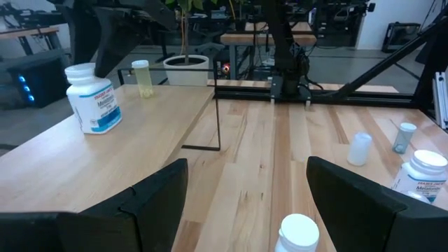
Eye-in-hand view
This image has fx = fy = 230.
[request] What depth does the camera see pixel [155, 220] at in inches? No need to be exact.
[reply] 3
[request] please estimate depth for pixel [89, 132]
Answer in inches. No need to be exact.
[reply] 11
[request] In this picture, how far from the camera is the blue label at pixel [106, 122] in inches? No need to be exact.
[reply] 12
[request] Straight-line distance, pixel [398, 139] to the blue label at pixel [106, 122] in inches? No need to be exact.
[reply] 21
